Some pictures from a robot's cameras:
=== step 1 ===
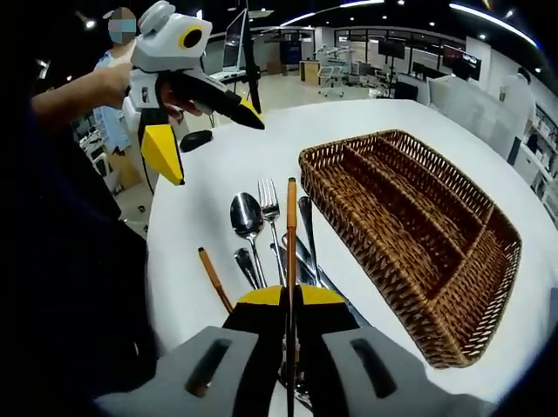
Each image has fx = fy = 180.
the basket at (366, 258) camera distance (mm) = 175
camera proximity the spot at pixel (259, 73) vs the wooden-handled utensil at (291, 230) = wooden-handled utensil at (291, 230)
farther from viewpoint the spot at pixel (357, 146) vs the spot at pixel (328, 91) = spot at pixel (328, 91)
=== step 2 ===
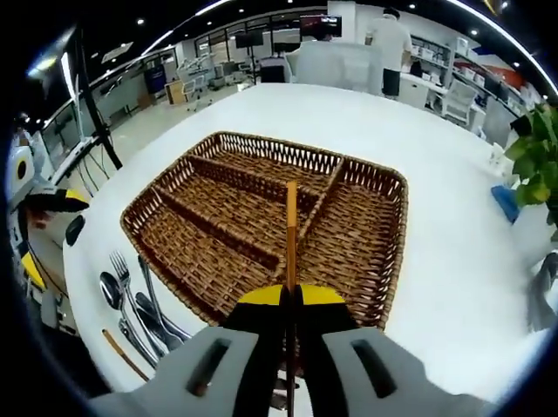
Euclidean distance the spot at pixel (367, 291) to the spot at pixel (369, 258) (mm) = 41
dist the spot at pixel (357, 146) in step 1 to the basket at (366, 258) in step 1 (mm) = 209
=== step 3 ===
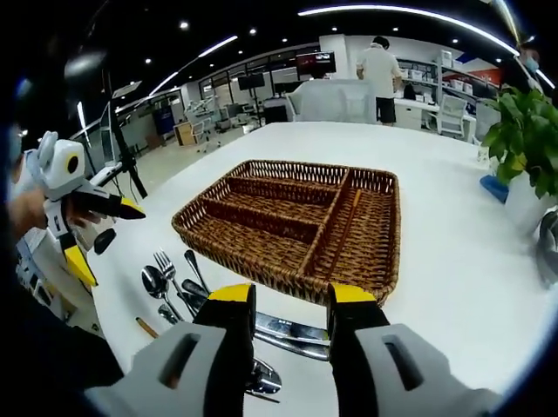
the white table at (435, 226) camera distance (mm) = 243
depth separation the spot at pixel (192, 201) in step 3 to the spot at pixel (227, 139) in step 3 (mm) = 3450
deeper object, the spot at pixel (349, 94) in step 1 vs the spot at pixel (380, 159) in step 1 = spot at pixel (349, 94) in step 1
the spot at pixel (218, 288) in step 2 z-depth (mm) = 177
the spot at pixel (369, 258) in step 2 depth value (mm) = 191
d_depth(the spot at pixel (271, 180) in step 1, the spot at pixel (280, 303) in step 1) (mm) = 223
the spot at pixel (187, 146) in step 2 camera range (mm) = 414
